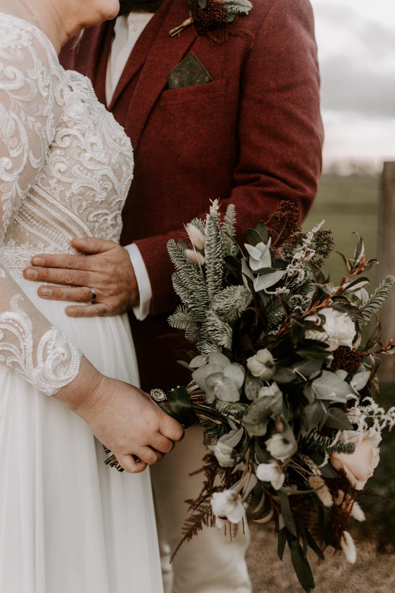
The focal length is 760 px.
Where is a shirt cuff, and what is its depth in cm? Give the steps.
Location: (141, 282)
Edges: (134, 243), (145, 318)
Apparent size = sqrt((145 - 134)^2 + (318 - 243)^2) = 76 px
Real size: about 11.4 cm
Depth = focal length * real size / apparent size = 760 * 11.4 / 76 = 114.0 cm
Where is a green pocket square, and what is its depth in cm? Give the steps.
Location: (188, 73)
Edges: (168, 80), (205, 68)
Apparent size = sqrt((205 - 168)^2 + (80 - 68)^2) = 39 px
Real size: about 6.1 cm
Depth = focal length * real size / apparent size = 760 * 6.1 / 39 = 118.9 cm
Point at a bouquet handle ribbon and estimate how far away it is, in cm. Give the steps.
Location: (176, 405)
Edges: (153, 389), (196, 422)
Apparent size = sqrt((196 - 153)^2 + (422 - 389)^2) = 54 px
Real size: about 6.8 cm
Depth = focal length * real size / apparent size = 760 * 6.8 / 54 = 95.7 cm
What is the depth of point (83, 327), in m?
1.04
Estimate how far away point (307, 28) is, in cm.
122.4
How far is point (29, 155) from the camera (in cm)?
90.4
